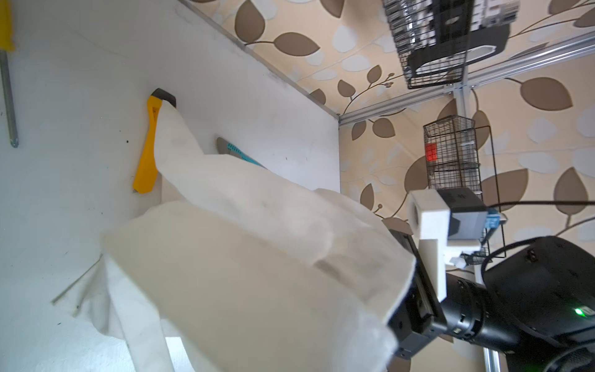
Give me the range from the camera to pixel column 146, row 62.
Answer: Relative to the camera, pixel column 146, row 62 sits at a depth of 32.8 cm.
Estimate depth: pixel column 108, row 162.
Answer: The distance from the camera to pixel column 108, row 162 comes out to 28.2 cm.
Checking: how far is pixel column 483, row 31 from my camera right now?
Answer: Pixel column 483, row 31 has a depth from the camera of 28.1 cm.
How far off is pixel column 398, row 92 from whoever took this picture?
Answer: The picture puts pixel column 398, row 92 at a depth of 73.2 cm.
